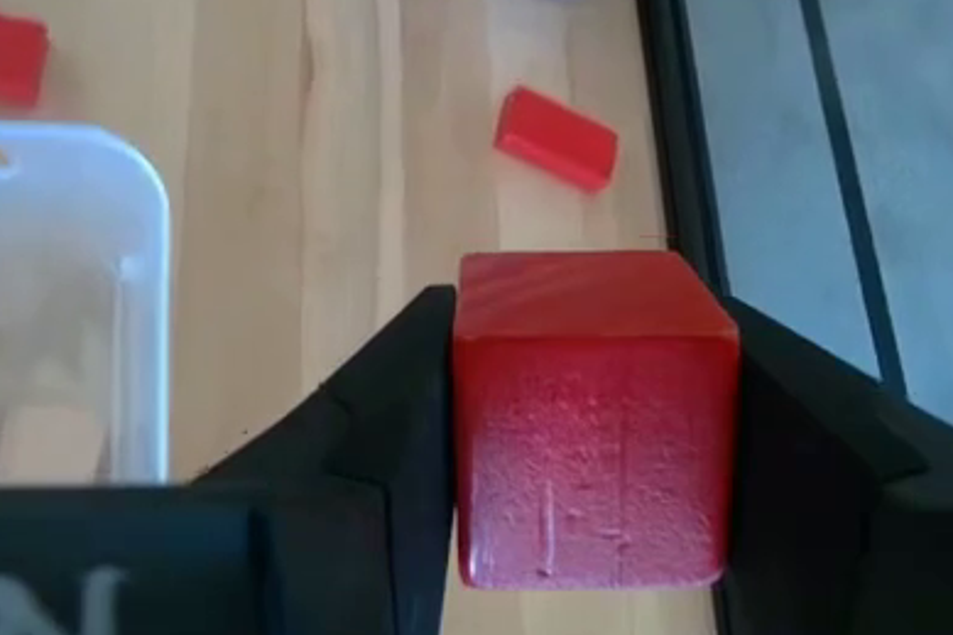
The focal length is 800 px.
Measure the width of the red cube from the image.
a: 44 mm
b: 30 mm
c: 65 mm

b

